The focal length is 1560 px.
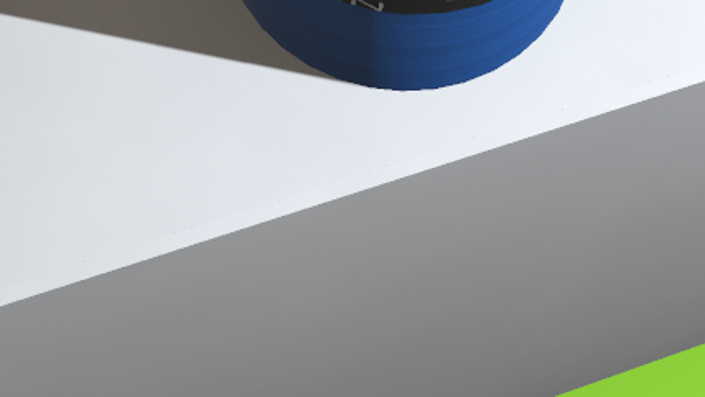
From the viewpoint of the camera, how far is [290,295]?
42.0 cm

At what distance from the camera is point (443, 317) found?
50.0 centimetres

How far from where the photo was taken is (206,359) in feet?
1.476

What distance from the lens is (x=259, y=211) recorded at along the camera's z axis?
0.361 m

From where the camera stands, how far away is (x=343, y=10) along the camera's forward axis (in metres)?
0.339

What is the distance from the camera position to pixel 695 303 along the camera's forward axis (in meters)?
0.623

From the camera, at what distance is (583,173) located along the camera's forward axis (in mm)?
410
